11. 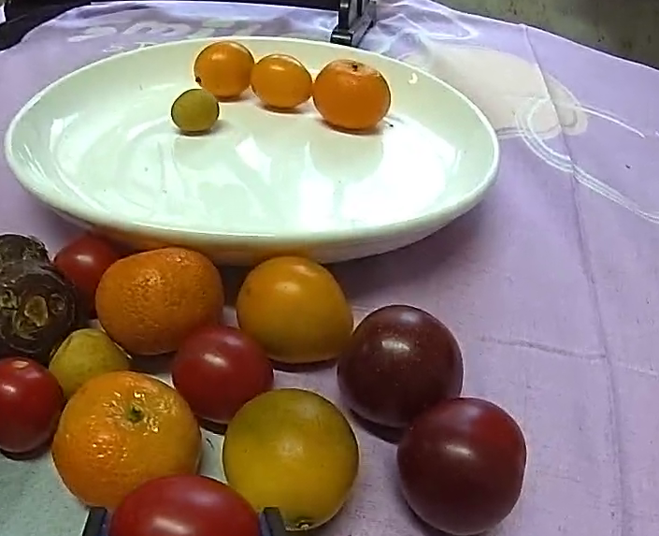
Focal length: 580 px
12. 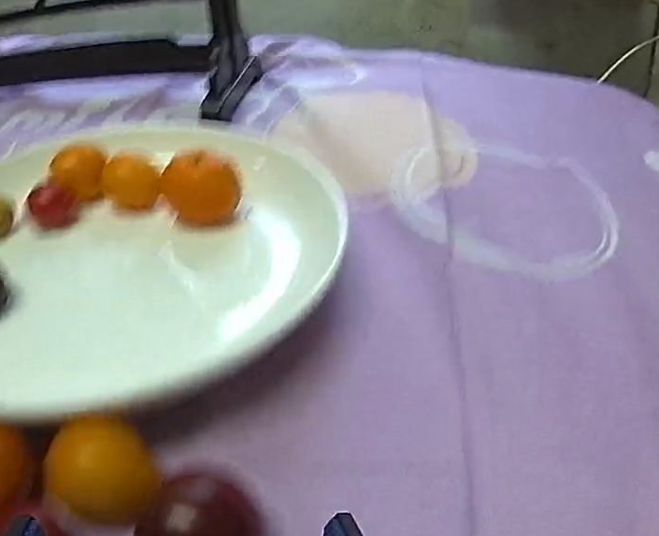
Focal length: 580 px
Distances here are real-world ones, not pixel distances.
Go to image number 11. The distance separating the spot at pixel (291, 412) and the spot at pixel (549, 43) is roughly 52.3 centimeters.
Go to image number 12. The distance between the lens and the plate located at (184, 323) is 25.4 centimeters.
